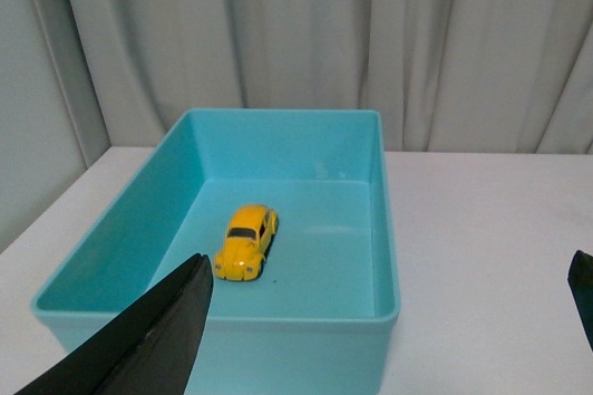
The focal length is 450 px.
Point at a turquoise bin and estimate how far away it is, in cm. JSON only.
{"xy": [382, 212], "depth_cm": 37.2}
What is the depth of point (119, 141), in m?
0.644
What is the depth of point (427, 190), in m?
0.597
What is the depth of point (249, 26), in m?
0.573
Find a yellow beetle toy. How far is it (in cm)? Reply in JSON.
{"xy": [246, 240], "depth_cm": 42.1}
